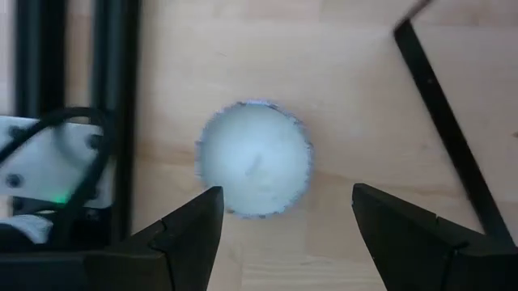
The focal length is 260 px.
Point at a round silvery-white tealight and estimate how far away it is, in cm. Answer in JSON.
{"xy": [255, 158], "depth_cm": 13.3}
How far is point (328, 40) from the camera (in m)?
0.152
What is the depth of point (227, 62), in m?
0.163
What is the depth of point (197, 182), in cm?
17.4
